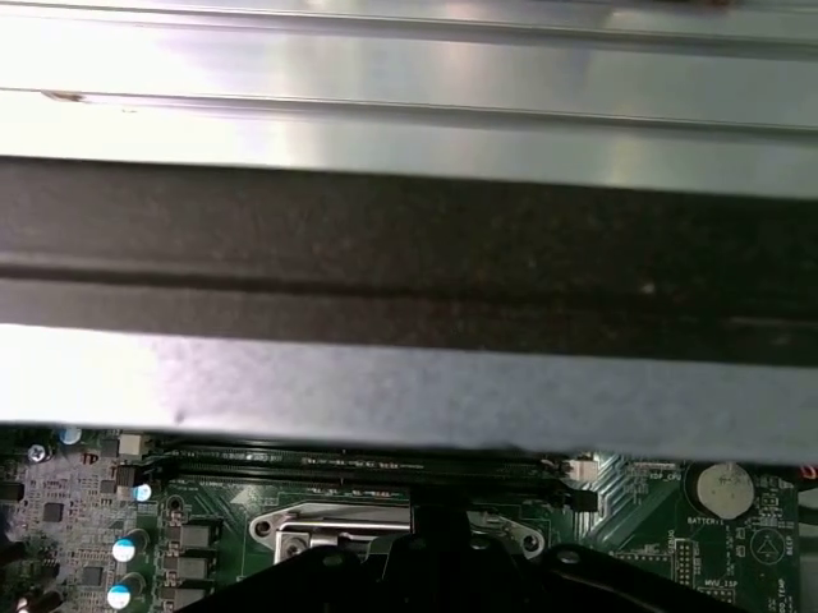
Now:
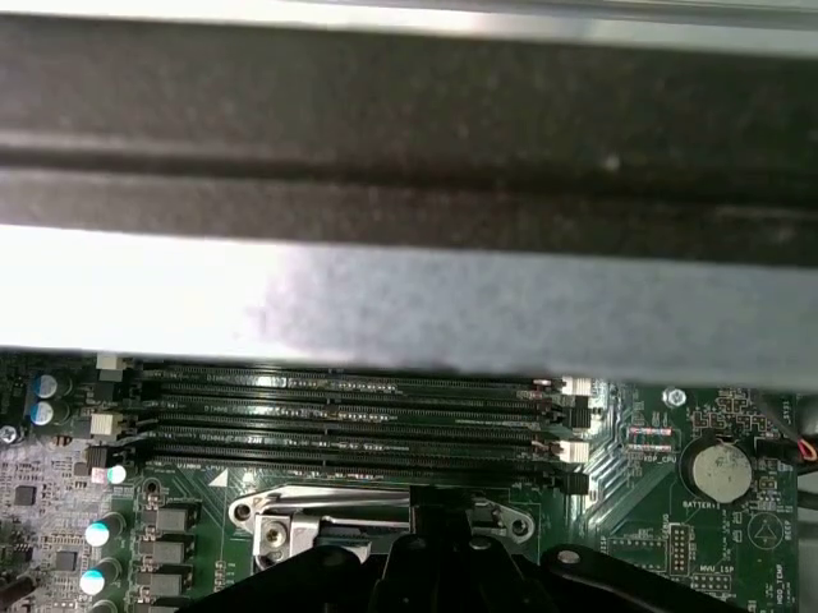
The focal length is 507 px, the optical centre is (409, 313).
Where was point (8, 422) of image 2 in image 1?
[36, 441]
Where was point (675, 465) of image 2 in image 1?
[680, 482]
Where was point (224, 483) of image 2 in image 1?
[245, 500]
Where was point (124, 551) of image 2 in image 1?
[148, 566]
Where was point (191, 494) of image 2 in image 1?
[213, 511]
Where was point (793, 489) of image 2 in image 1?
[793, 506]
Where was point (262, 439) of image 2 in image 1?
[282, 458]
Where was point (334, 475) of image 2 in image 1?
[351, 493]
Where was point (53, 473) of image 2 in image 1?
[79, 490]
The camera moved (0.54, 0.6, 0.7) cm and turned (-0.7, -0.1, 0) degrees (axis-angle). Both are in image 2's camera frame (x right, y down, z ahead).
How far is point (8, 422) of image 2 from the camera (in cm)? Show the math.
Same point in image 1: (36, 441)
Lens distortion: small
With the camera's turn undone = (36, 441) rotated by (0.7, 0.1, 0) degrees = (38, 434)
Parallax in x = 38 - 8 = 30 px
Pixels from centre = 38 - 409 = -371 px
Depth = (focal length × move right - pixels from centre × move ahead) / parallax = (507 × 0.54 - (-371) × 0.7) / 30 = (273.78 - (-259.7)) / 30 = 533.48 / 30 = 17.8 cm
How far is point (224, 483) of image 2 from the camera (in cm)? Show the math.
Same point in image 1: (245, 500)
Lens distortion: small
With the camera's turn undone = (245, 500) rotated by (0.7, 0.1, 0) degrees = (247, 493)
Parallax in x = 247 - 224 = 23 px
Pixels from centre = 247 - 409 = -162 px
Depth = (focal length × move right - pixels from centre × move ahead) / parallax = (507 × 0.54 - (-162) × 0.7) / 23 = (273.78 - (-113.4)) / 23 = 387.18 / 23 = 16.8 cm
